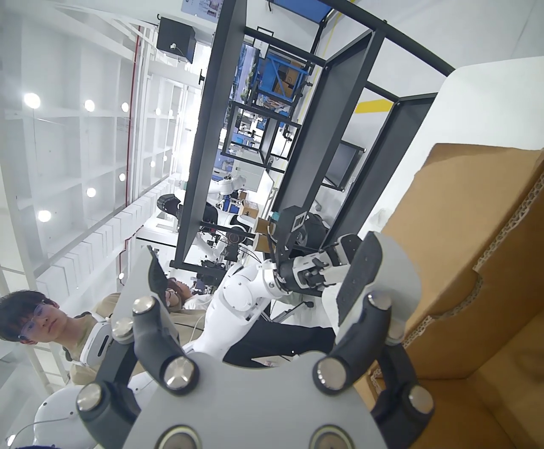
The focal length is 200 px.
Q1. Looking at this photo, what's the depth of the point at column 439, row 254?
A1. 0.17 m.

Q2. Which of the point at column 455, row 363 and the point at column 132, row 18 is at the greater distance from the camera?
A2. The point at column 132, row 18.

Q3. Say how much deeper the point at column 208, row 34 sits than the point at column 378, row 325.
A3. 2.66 m.

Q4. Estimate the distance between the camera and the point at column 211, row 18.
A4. 2.54 m.

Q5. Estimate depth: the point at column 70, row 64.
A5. 2.81 m.

